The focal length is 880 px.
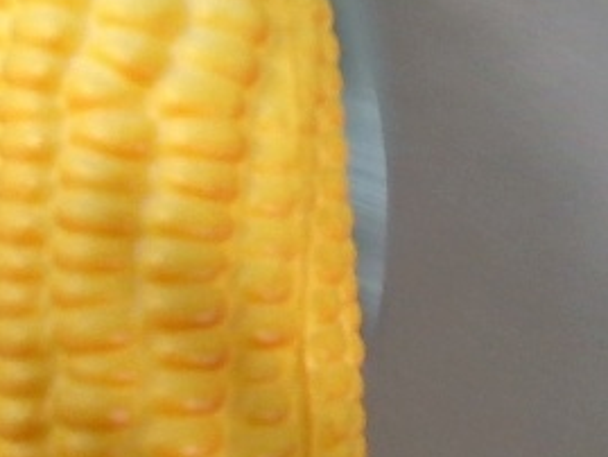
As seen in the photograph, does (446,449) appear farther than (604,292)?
Yes

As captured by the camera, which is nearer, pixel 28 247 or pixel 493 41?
pixel 28 247

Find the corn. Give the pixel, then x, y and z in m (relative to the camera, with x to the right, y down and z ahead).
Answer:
[150, 272], at (-0.014, 0.004, 0.081)

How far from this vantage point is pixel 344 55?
0.295m

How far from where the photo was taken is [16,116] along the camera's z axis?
0.082m

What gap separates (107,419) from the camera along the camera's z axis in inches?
3.25

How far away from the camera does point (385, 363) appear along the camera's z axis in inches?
12.85

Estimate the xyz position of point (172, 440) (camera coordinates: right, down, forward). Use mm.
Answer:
(-13, 20, 83)

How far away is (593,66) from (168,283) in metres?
0.242

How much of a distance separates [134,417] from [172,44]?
0.035m

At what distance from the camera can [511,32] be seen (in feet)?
0.949

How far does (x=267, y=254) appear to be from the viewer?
0.279 ft

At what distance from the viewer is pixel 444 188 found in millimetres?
306

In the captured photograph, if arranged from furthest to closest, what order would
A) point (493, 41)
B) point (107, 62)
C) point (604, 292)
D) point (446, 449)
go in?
point (446, 449)
point (604, 292)
point (493, 41)
point (107, 62)

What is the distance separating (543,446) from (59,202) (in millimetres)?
287

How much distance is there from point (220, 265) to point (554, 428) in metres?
0.275

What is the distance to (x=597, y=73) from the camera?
29.1 cm

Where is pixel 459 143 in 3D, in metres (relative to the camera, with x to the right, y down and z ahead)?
(0.053, -0.029, 0.301)
